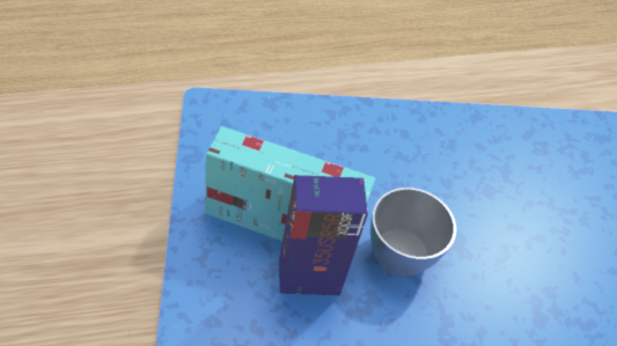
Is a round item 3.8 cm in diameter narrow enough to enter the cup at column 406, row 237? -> yes
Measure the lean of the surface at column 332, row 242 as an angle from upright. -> ~0°
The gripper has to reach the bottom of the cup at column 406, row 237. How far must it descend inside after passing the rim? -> ~3.9 cm
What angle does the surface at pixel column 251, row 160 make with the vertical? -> ~90°
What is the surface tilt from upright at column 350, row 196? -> ~90°
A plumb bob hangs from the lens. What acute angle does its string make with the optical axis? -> ~37°
